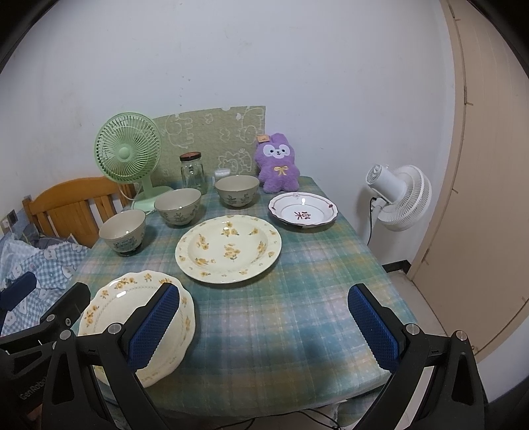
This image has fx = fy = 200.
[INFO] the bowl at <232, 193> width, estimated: 10.2 cm.
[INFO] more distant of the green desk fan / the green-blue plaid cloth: The green desk fan.
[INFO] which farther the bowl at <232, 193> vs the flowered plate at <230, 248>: The bowl.
